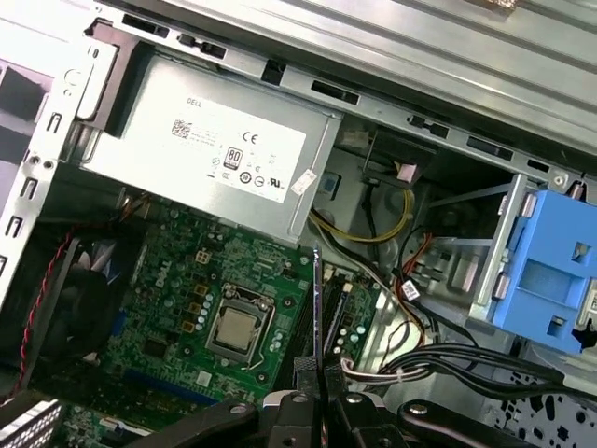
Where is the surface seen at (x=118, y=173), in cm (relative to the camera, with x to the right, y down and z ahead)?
(-10.3, -3.2, 21.3)

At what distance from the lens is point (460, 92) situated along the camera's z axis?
19.6cm

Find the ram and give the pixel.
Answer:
(321, 296)

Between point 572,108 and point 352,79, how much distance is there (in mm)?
121

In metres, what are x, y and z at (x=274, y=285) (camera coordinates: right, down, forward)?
(-0.021, 0.054, 0.352)

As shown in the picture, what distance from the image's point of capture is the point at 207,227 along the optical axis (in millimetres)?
353

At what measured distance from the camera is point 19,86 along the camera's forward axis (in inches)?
13.57

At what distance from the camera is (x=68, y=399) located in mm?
278

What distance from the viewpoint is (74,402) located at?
0.28 metres

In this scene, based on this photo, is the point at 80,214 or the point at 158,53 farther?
the point at 80,214

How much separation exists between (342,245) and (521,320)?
0.587 feet

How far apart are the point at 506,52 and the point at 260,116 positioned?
0.14 meters

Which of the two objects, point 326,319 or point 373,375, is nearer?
point 373,375

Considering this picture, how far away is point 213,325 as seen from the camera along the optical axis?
1.129 ft

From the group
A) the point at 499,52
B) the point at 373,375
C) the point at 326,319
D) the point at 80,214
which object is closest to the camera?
the point at 499,52

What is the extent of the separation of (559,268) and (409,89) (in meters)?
0.13

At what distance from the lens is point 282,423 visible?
0.308 ft

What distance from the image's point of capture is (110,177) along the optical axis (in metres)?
0.21
